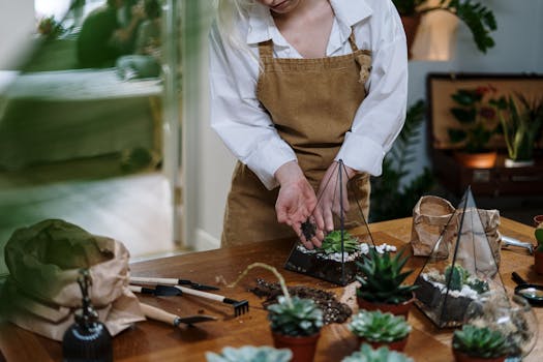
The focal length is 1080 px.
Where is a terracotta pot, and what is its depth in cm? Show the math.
Location: (388, 307)
Endpoints: (358, 304), (410, 307)
Span in pixels = √((410 - 358)² + (307 - 304)²) = 52 px
True span ≈ 8.8 cm
Depth = focal length · true span / span in pixels = 1080 · 8.8 / 52 = 182.8 cm
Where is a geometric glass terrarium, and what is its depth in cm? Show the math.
Location: (458, 268)
Endpoints: (439, 327), (470, 188)
Span in pixels = √((470 - 439)² + (327 - 188)²) = 142 px
True span ≈ 25.8 cm
Depth = focal length · true span / span in pixels = 1080 · 25.8 / 142 = 196.2 cm
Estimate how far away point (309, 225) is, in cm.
216.9
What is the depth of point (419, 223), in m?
2.227
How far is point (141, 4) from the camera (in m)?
1.038
